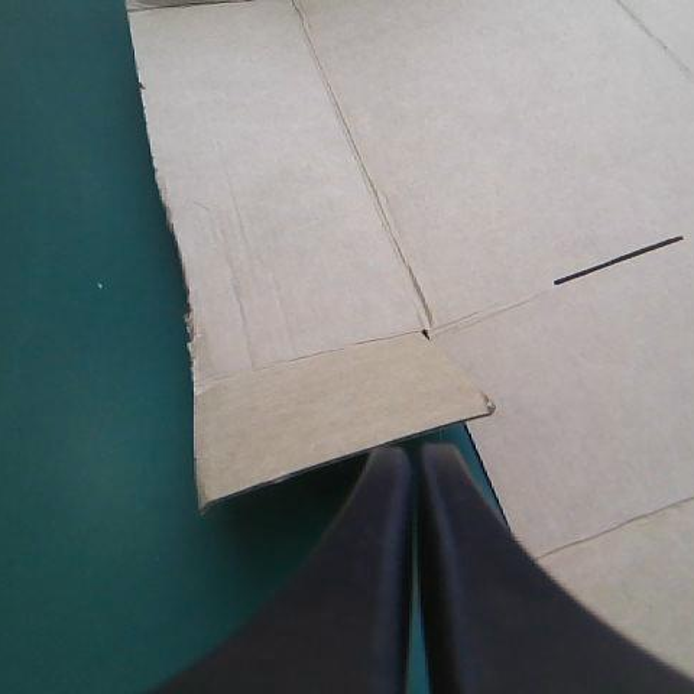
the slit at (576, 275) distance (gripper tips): 21 cm
